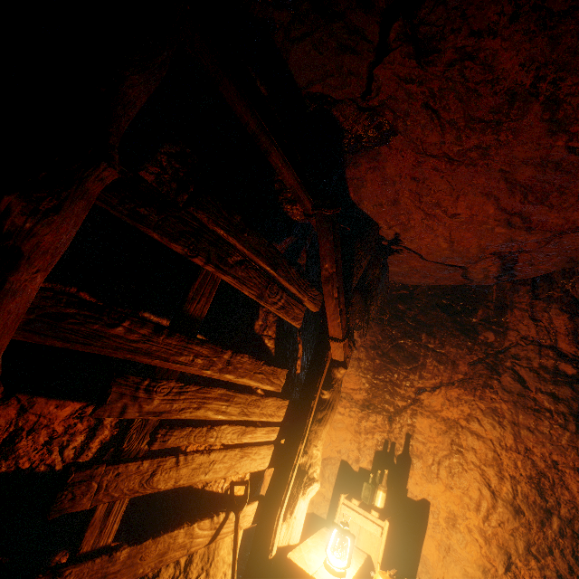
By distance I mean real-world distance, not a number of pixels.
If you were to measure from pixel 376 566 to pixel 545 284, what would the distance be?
409cm

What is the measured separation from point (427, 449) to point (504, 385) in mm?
1441

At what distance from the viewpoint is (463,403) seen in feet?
13.7

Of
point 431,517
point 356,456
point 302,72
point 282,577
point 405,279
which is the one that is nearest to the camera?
point 302,72

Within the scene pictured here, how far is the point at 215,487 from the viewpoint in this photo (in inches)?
109

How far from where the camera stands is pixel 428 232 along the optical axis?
3617 mm

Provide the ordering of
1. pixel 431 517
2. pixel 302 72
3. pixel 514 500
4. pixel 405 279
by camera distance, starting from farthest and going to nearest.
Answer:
pixel 405 279 → pixel 431 517 → pixel 514 500 → pixel 302 72

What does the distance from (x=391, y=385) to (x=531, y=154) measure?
380cm

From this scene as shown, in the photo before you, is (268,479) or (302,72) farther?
(268,479)

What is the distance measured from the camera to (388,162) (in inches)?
115

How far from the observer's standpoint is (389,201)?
11.2ft

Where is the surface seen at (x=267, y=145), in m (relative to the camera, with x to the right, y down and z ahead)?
(-0.17, -1.09, 2.18)

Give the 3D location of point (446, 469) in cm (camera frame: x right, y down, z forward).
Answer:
(219, 252, 404)

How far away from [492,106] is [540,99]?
0.82 ft

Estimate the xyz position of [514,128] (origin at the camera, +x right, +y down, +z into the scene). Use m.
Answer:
(1.60, -1.15, 2.07)

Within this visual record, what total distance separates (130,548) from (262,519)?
1.62m

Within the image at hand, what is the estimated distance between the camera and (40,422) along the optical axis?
192 cm

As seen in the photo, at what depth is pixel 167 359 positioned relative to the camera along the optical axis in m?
1.85

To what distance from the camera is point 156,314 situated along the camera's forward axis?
232cm

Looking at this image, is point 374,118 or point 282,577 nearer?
point 374,118

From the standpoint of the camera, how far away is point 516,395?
388 centimetres

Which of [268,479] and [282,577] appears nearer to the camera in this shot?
[282,577]

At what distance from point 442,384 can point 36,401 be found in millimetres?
4901
